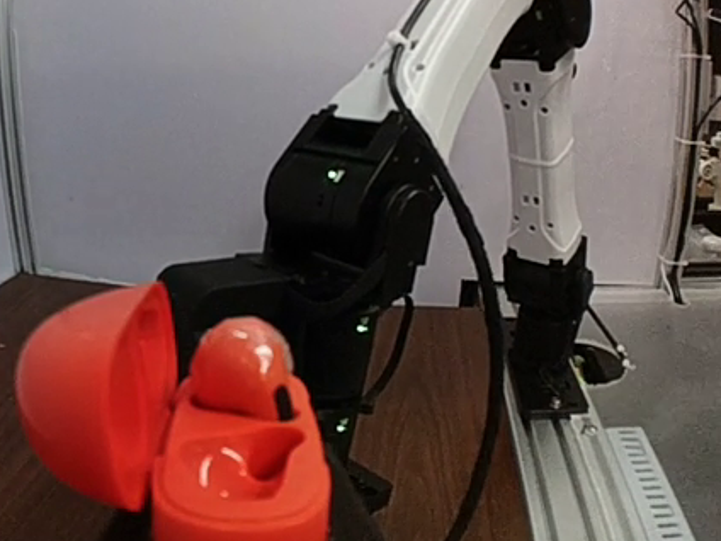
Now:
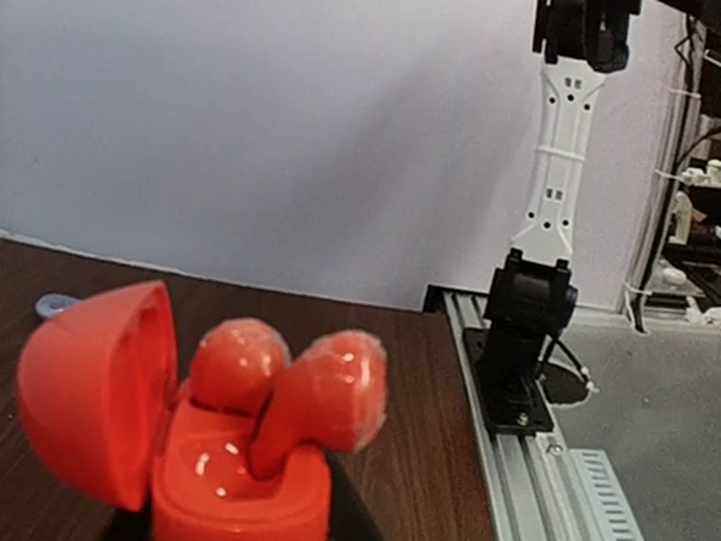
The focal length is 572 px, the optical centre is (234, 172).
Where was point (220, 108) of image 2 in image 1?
[238, 129]
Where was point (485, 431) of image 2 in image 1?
[518, 417]
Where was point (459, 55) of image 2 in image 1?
hidden
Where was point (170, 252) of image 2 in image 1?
hidden
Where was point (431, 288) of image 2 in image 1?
[464, 283]
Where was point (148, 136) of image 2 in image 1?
[174, 164]
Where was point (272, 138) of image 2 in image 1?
hidden
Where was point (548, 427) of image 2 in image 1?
[582, 409]
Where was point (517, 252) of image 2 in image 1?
moved
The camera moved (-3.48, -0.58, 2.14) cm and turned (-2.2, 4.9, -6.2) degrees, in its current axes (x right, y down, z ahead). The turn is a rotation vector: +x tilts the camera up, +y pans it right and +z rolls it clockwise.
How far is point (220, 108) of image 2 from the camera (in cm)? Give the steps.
Same point in image 1: (238, 129)
Lens distortion: small
Without the rotation = (238, 129) rotated by (2.2, -4.9, 6.2) degrees = (195, 105)
Disparity in x = 195 - 220 = -25 px
Pixels from centre = 195 - 234 = -39 px
Depth = (focal length * move right - pixels from centre * move ahead) / disparity = (572 * (-3.48) - (-39) * 2.14) / (-25) = (-1990.56 - (-83.46)) / (-25) = -1907.1 / (-25) = 76.3 cm
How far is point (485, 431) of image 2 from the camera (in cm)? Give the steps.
Same point in image 1: (518, 417)
Lens distortion: too large to triangulate
Estimated depth: about 46.8 cm
